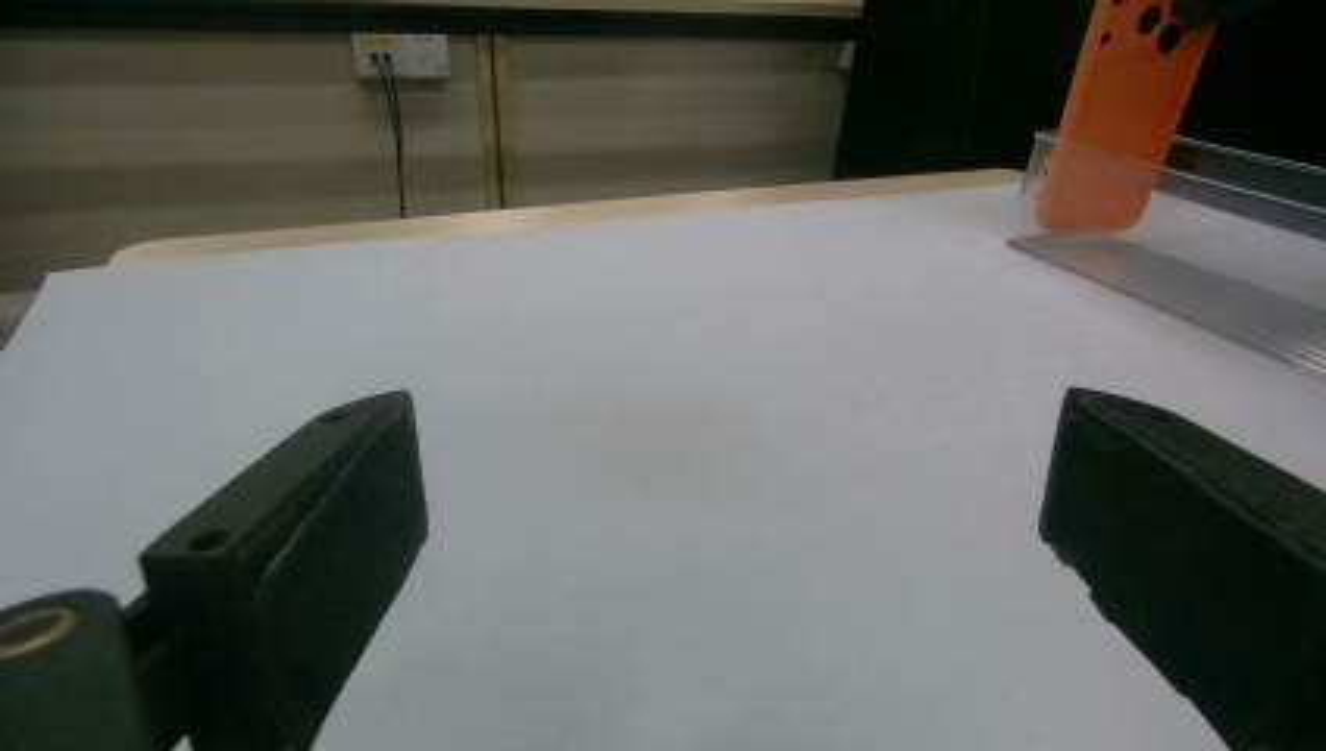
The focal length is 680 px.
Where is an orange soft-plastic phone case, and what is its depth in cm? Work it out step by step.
Location: (1139, 61)
Endpoints: (1067, 101), (1171, 136)
Size in the image = sqrt((1171 - 1067)**2 + (136 - 101)**2) = 110 px
Physical size ~ 7.2 cm
Depth = focal length * physical size / size in the image = 680 * 7.2 / 110 = 44.5 cm
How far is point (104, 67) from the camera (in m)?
1.12
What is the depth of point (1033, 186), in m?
0.43
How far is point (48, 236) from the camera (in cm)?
118.7
